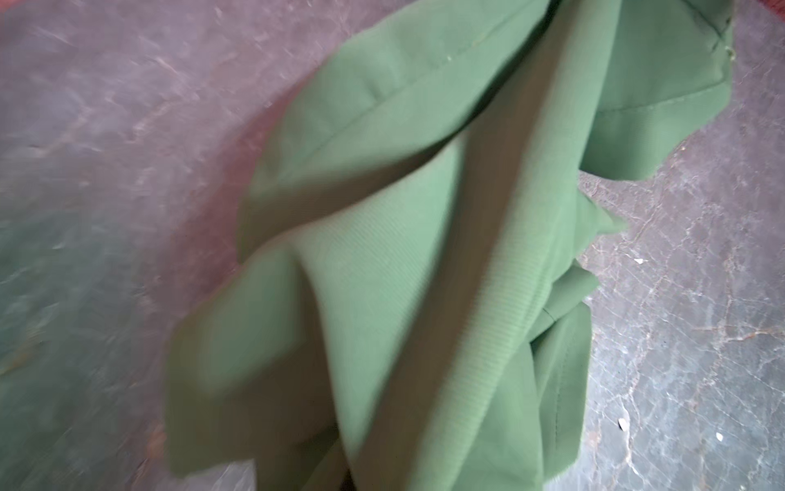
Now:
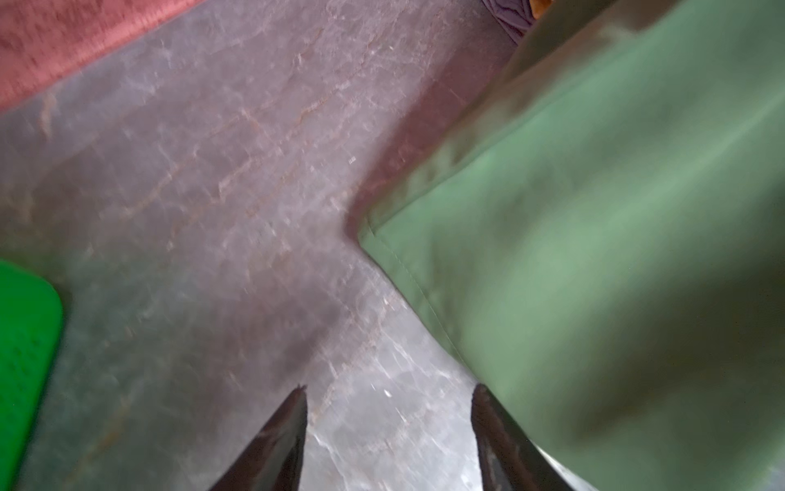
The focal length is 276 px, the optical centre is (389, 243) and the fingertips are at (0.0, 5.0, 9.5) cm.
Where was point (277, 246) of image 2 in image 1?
[193, 182]
